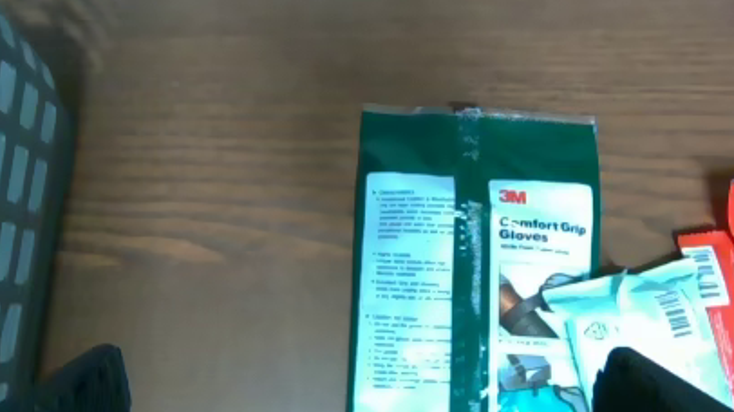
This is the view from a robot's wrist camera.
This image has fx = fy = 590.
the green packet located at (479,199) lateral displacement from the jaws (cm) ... 7.0 right
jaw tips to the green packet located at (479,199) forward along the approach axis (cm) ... 22.1
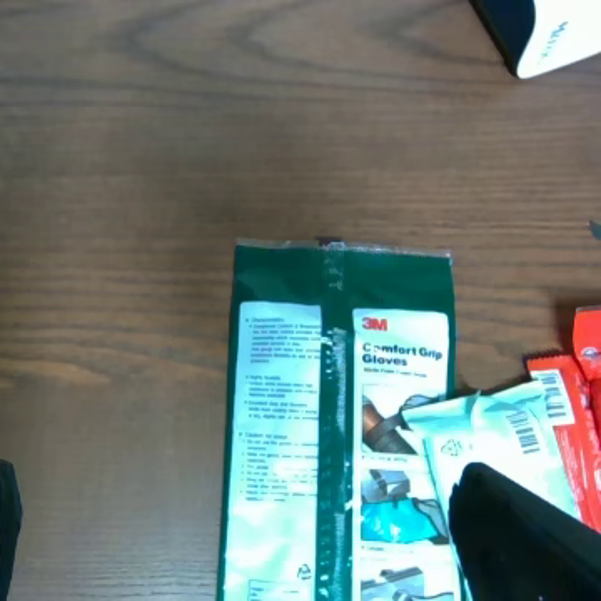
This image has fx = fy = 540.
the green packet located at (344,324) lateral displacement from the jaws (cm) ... 7.0 right
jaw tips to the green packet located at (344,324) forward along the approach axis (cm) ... 22.2
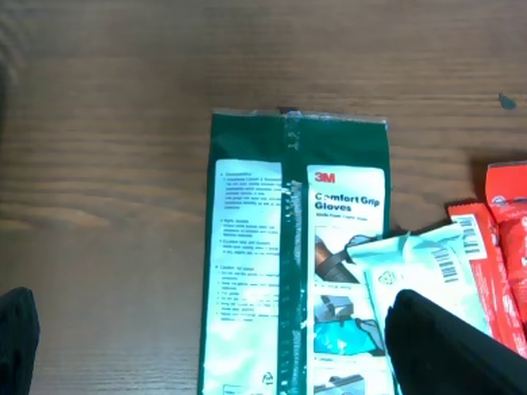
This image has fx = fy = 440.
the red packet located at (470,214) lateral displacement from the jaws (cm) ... 19.4 right
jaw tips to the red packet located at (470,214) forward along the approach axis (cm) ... 20.1
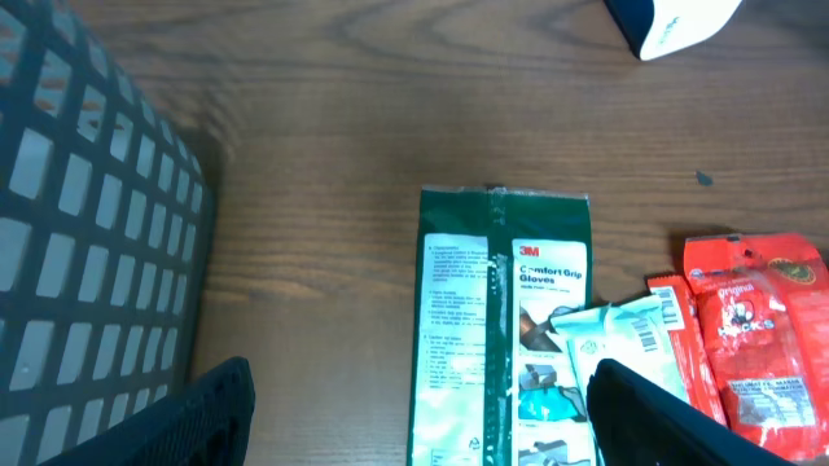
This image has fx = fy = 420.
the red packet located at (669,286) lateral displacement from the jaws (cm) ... 19.4 right
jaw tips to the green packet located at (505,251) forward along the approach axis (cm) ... 22.2
